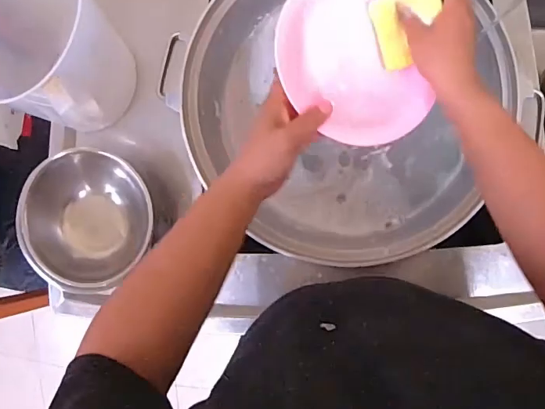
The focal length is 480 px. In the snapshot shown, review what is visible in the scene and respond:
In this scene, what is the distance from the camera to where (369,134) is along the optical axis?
0.49 meters

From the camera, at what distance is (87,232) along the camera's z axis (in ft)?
2.35

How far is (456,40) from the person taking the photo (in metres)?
0.45

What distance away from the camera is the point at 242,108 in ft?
2.69

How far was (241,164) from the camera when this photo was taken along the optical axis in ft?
1.49

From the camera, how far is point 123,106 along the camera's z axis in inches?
27.96

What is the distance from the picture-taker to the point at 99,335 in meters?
0.40

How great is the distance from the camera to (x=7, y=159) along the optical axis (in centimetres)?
159.9

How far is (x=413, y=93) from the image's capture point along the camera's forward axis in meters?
0.51
